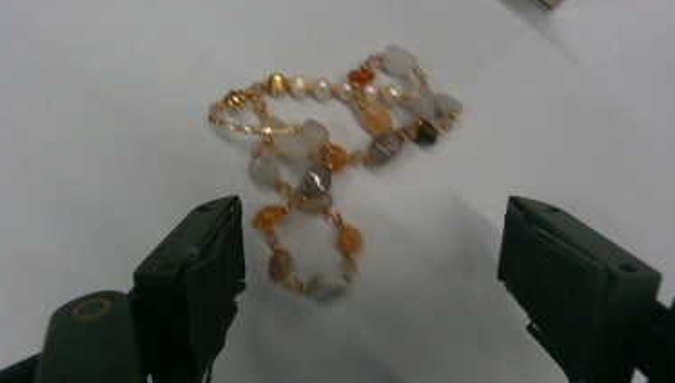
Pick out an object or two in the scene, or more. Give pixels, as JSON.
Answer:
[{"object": "beaded bracelet", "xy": [331, 155]}]

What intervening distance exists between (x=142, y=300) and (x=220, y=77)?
0.260 feet

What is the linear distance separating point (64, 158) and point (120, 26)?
1.79 inches

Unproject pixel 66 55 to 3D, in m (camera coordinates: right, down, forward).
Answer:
(-0.086, -0.043, 0.126)

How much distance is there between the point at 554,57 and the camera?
0.120 metres

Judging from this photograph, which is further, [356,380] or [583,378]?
[356,380]

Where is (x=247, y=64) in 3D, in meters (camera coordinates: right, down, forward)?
(-0.028, -0.040, 0.124)

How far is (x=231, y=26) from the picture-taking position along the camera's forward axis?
0.410ft

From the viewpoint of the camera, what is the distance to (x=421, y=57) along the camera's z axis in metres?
0.122

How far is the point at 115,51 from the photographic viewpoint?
125mm

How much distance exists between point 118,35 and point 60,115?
0.102 ft

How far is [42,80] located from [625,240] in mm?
185

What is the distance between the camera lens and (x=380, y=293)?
0.116 meters

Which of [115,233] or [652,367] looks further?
[115,233]

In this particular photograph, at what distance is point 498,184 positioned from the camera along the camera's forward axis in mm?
118

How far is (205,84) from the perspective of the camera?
0.123m

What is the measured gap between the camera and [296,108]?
0.400 ft

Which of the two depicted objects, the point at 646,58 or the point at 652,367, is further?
the point at 646,58
